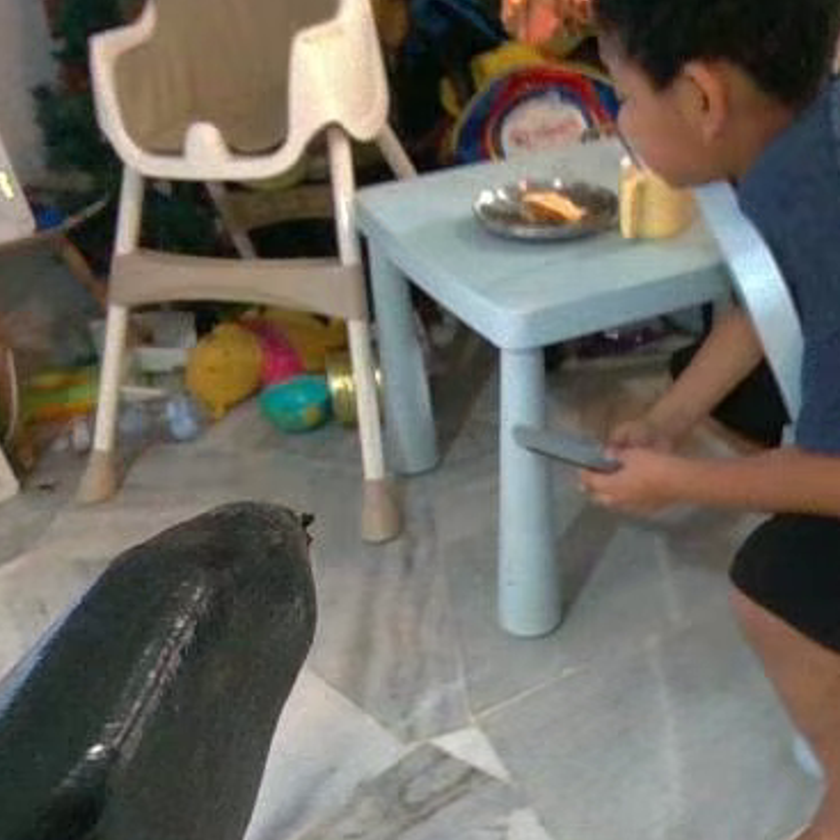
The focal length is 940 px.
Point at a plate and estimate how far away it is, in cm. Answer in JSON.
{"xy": [502, 214], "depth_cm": 110.7}
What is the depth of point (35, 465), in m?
1.54
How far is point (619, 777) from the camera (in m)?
1.02
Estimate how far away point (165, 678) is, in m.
0.07
